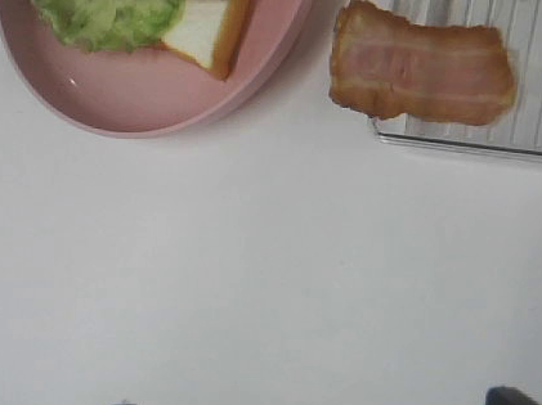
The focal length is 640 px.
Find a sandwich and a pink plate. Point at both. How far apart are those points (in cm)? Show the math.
Sandwich: pixel (196, 25), depth: about 34.2 cm
Pink plate: pixel (144, 93), depth: about 37.1 cm
Gap in the image plane: about 4.4 cm
Depth gap = 37.1 - 34.2 = 2.9 cm
Straight-line distance = sqrt(gap in the image plane^2 + depth gap^2) = sqrt(4.4^2 + 2.9^2) = 5.3 cm
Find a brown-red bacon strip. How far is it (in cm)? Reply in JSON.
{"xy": [394, 67], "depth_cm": 27.8}
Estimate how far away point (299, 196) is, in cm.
34.6
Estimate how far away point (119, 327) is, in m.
0.382
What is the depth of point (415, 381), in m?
0.324
